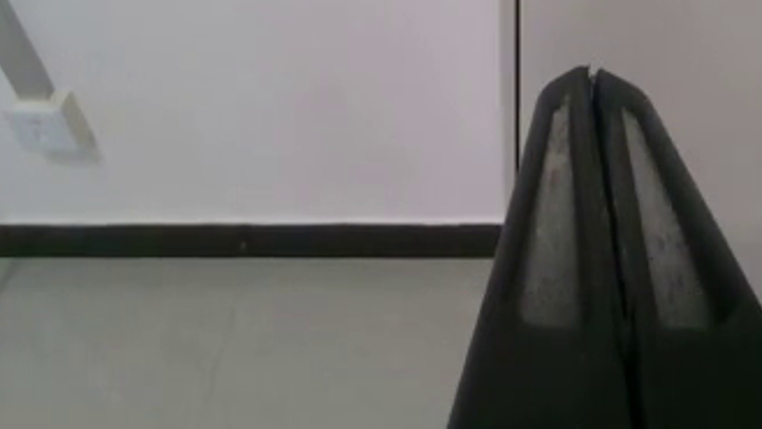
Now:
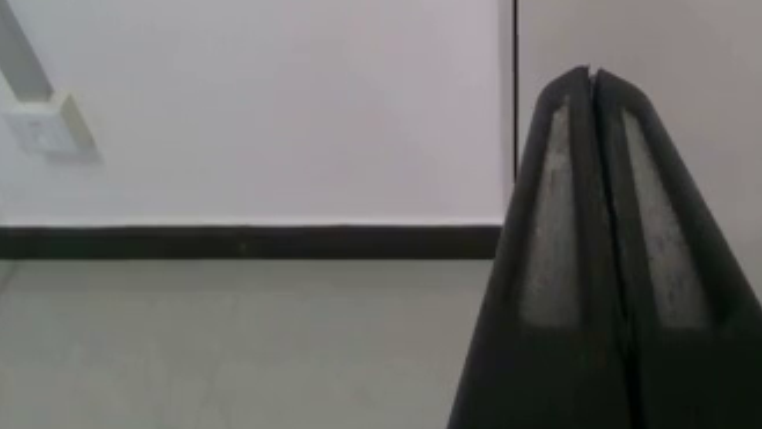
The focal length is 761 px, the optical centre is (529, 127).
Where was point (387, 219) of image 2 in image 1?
[388, 217]
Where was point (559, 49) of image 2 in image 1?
[559, 50]
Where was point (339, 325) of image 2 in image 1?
[339, 324]
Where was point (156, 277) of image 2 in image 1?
[156, 275]
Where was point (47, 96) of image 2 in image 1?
[48, 94]
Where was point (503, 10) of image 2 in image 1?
[505, 11]
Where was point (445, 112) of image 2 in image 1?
[446, 111]
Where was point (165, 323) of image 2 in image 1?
[166, 321]
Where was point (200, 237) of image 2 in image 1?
[200, 235]
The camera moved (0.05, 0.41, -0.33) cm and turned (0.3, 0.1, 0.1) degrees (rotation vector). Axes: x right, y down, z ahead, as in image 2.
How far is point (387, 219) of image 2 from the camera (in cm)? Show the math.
In image 1: (388, 217)
Lens distortion: small
With the camera's turn undone = (388, 217) rotated by (-0.3, -0.1, -0.1) degrees = (387, 221)
Disparity in y = 221 - 219 = 2 px, too small to triangulate
Depth by eye ≈ 122.9 cm
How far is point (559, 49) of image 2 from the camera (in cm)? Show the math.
In image 1: (559, 50)
Lens distortion: small
With the camera's turn undone = (559, 50) rotated by (-0.3, -0.1, -0.1) degrees = (558, 54)
Disparity in y = 54 - 49 = 5 px, too small to triangulate
Depth by eye ≈ 61.0 cm
